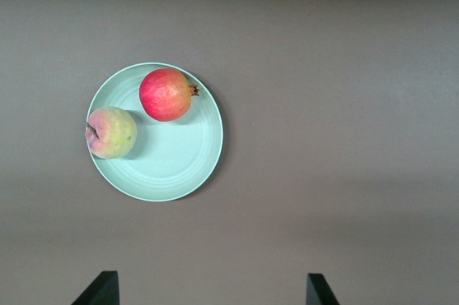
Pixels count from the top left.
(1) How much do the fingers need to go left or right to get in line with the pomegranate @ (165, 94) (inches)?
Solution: left: 4
